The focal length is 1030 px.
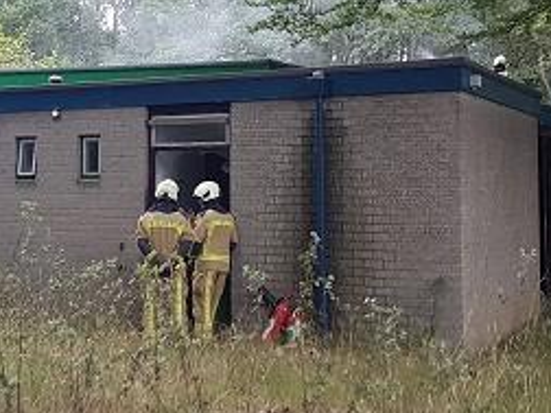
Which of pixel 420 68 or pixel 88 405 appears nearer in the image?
pixel 88 405

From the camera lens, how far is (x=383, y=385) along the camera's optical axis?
227 inches

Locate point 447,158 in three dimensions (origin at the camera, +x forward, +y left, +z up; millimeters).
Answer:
(9137, -1472, 422)

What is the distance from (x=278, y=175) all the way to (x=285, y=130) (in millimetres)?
441

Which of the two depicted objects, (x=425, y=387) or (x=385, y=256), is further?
(x=385, y=256)

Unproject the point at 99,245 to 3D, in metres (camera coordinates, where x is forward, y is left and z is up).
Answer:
(10.54, 1.82, -0.41)

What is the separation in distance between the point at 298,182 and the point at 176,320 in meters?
1.97

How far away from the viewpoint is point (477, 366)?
7.31 meters

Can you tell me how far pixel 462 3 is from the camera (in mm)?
14351

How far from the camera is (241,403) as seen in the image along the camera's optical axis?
6371 millimetres

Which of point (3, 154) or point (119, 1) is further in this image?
point (119, 1)

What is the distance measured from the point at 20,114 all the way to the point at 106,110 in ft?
3.63

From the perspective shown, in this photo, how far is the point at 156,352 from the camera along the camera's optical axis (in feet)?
20.7

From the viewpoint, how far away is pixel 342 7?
42.1 feet

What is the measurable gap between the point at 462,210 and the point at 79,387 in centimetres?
434

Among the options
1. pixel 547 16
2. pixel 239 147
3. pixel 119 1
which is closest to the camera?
pixel 239 147

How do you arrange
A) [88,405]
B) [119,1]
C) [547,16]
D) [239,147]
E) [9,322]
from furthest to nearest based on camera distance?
1. [119,1]
2. [547,16]
3. [239,147]
4. [9,322]
5. [88,405]

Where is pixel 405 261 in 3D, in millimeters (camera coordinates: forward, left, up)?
(9360, -1139, -480)

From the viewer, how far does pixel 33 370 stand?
6464mm

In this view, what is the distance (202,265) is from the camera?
370 inches

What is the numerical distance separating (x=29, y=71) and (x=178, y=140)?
11.1 feet

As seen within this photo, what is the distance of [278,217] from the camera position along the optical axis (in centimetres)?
982

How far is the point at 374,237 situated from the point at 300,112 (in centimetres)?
136
